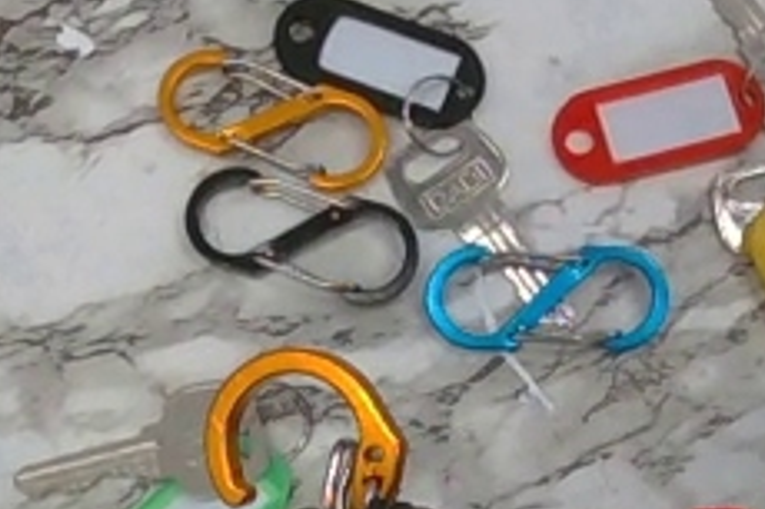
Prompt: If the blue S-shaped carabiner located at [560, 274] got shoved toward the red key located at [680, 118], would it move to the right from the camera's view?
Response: yes

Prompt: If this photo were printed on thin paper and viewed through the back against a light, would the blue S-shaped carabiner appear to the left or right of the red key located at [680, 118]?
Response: right

